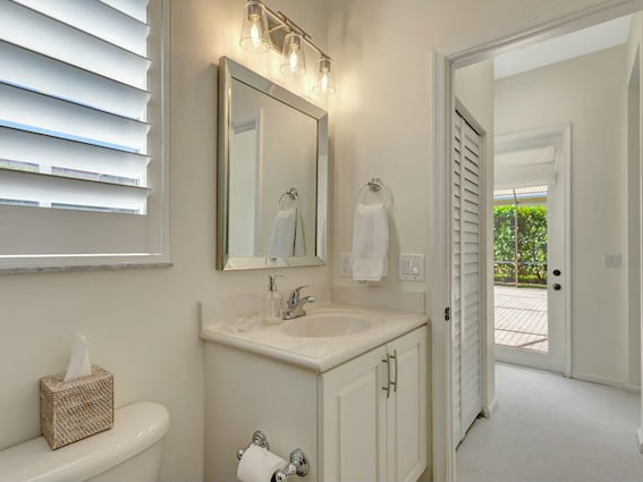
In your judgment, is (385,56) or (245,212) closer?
(245,212)

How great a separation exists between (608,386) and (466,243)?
206 centimetres

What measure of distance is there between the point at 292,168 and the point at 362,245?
0.49 metres

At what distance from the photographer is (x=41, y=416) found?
0.88 metres

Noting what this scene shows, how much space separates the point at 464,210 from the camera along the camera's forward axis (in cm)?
211

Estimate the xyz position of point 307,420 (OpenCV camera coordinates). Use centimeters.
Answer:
(-4, 49, 97)

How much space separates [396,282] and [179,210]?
1.00 meters

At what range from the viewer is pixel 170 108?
1.16 meters

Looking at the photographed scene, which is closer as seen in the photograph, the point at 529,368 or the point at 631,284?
the point at 631,284

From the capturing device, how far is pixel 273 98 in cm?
155

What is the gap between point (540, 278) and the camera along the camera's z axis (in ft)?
11.2

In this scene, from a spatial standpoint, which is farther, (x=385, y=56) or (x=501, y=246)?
(x=501, y=246)

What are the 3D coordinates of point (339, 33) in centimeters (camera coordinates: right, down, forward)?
(10, -110, 188)

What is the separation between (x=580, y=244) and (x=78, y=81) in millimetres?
3657

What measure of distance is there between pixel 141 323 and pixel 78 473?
41 centimetres

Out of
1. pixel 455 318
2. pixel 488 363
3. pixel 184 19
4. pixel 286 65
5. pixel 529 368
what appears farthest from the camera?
pixel 529 368

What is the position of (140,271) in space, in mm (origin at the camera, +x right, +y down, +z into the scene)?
(-564, 95, 1091)

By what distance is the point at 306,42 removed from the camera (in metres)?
1.66

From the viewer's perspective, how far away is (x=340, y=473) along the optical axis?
1018 mm

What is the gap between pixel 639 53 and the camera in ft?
7.42

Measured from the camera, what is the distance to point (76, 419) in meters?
0.84

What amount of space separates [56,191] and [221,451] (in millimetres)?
962

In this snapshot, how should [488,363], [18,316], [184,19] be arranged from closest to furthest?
[18,316] → [184,19] → [488,363]
